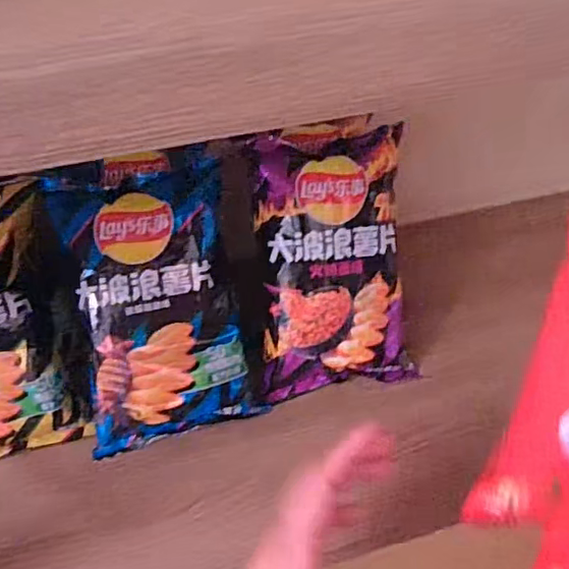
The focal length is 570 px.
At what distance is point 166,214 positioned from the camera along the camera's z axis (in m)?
0.402

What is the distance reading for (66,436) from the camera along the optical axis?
1.458 ft

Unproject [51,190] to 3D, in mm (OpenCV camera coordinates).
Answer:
(-170, -68, 417)

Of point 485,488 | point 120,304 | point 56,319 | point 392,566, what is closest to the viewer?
point 485,488

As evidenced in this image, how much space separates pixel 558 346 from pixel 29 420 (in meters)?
0.354

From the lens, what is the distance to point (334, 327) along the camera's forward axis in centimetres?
43.4

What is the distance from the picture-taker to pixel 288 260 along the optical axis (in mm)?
423

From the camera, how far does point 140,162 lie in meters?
0.444

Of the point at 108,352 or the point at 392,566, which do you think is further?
the point at 392,566

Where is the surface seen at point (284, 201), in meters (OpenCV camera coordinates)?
(0.000, -0.061, 0.418)

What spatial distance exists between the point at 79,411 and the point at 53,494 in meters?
0.068

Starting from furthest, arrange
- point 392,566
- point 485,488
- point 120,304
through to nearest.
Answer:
1. point 392,566
2. point 120,304
3. point 485,488

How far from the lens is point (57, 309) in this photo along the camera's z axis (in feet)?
1.444

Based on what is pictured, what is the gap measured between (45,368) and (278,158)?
0.745ft

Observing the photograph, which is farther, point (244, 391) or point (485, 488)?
point (244, 391)

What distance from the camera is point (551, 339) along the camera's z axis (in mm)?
287

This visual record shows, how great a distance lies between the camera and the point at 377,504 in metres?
0.353

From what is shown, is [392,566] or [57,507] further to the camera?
[392,566]

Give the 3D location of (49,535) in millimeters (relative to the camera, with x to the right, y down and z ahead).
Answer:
(-171, 183, 422)

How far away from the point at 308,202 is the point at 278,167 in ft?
0.112

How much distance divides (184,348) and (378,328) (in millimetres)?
148

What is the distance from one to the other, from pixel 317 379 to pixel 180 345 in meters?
0.116

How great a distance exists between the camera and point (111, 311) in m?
0.401
